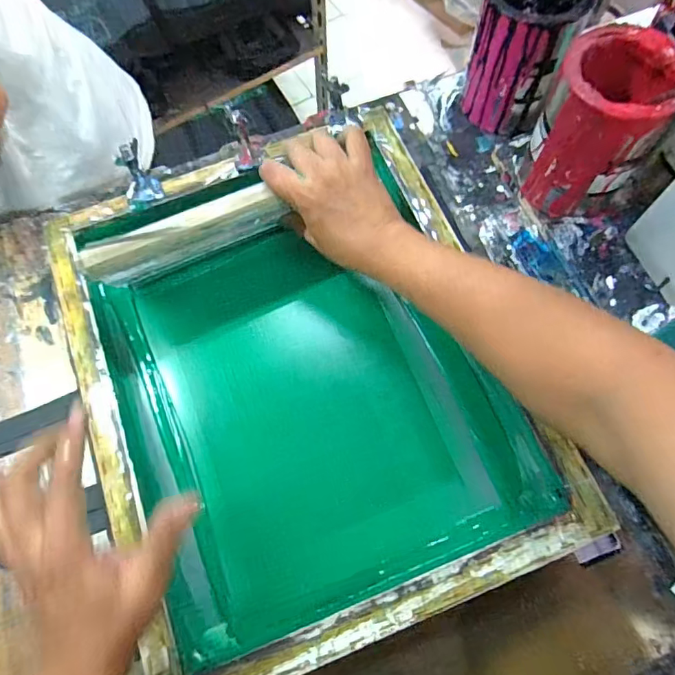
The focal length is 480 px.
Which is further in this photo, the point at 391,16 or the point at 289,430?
the point at 391,16

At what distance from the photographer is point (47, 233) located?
1.745 feet

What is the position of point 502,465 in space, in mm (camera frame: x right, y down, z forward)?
(158, 123, 456)

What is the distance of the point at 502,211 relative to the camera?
0.562 m

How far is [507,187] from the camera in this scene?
0.572 meters

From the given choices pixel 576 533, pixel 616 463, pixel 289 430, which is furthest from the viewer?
pixel 289 430

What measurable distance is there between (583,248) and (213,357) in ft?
1.366

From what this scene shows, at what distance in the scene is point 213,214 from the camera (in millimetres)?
441

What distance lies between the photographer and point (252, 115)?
1723mm

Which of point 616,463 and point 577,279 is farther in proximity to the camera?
point 577,279

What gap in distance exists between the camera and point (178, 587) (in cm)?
42.9

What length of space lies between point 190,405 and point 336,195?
0.253 m

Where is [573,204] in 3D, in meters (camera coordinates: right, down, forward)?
(0.254, -0.142, 0.520)

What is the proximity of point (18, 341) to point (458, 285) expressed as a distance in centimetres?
47.2

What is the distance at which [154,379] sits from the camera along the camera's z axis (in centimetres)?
50.7

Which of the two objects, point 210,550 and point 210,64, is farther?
point 210,64

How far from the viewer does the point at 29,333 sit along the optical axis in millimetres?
538

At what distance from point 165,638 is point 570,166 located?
1.817 ft

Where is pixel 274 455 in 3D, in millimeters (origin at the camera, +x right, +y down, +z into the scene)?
(-62, 118, 477)

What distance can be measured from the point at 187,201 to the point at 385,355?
10.82 inches

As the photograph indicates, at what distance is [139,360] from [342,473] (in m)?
0.244

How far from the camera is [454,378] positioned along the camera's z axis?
1.599ft

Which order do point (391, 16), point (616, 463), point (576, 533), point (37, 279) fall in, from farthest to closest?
1. point (391, 16)
2. point (37, 279)
3. point (576, 533)
4. point (616, 463)
